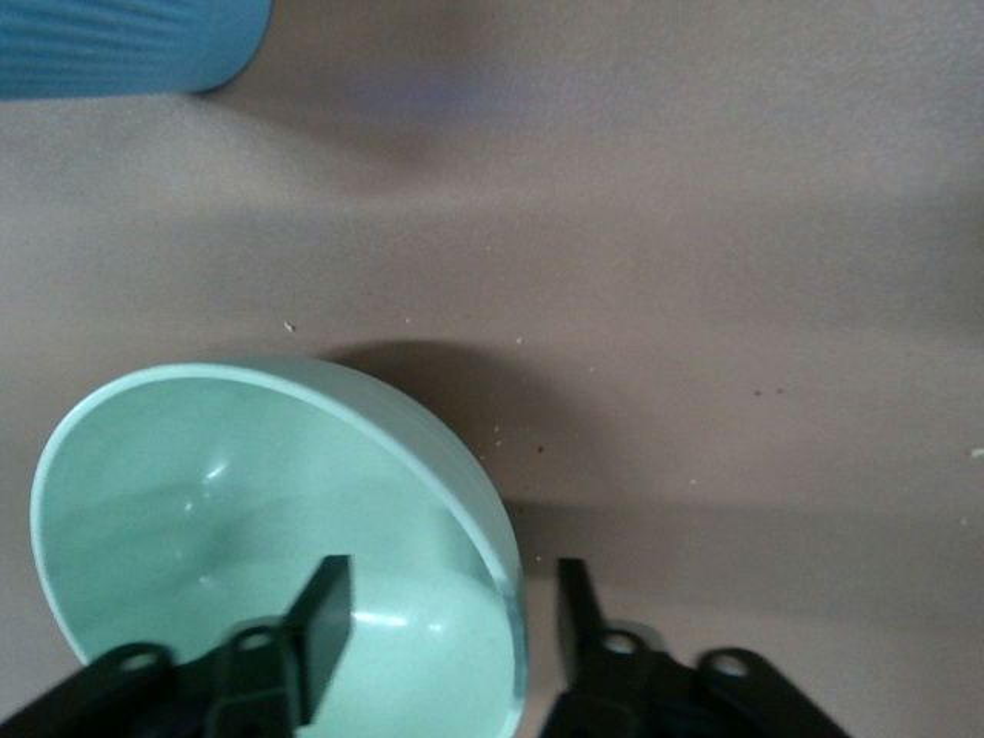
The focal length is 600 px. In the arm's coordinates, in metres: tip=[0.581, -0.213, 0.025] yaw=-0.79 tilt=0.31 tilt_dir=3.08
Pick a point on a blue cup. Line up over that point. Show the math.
Blue cup: at (63, 46)
Where the gripper would land: (475, 544)
Gap right in the picture ≈ -0.056 m
Gap up in the picture ≈ 0.130 m
Picture right, in the arm's axes = (cos(yaw), sin(yaw)) = (cos(-0.79), sin(-0.79)) = (0.704, -0.710)
Picture up, in the arm's axes = (-sin(yaw), cos(yaw)) = (0.710, 0.704)
Move = gap right · picture right + gap up · picture up = -0.056 · (0.704, -0.710) + 0.130 · (0.710, 0.704) = (0.053, 0.131) m
New position = tip + move = (0.581, -0.213) + (0.053, 0.131) = (0.634, -0.082) m
Length of the move = √(0.053² + 0.131²) = 0.141 m
Already lined up (within 0.02 m)? 0.141 ≥ 0.02, so no
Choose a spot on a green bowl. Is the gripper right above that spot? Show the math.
Green bowl: at (196, 485)
Where the gripper would land: (475, 544)
Gap right in the picture ≈ -0.092 m
Gap up in the picture ≈ 0.014 m
Picture right, in the arm's axes = (cos(yaw), sin(yaw)) = (cos(-0.79), sin(-0.79)) = (0.704, -0.710)
Picture up, in the arm's axes = (-sin(yaw), cos(yaw)) = (0.710, 0.704)
Move = gap right · picture right + gap up · picture up = -0.092 · (0.704, -0.710) + 0.014 · (0.710, 0.704) = (-0.055, 0.075) m
New position = tip + move = (0.581, -0.213) + (-0.055, 0.075) = (0.526, -0.138) m
Length of the move = √((-0.055)² + 0.075²) = 0.093 m
Lined up (within 0.02 m)? 0.093 ≥ 0.02, so no
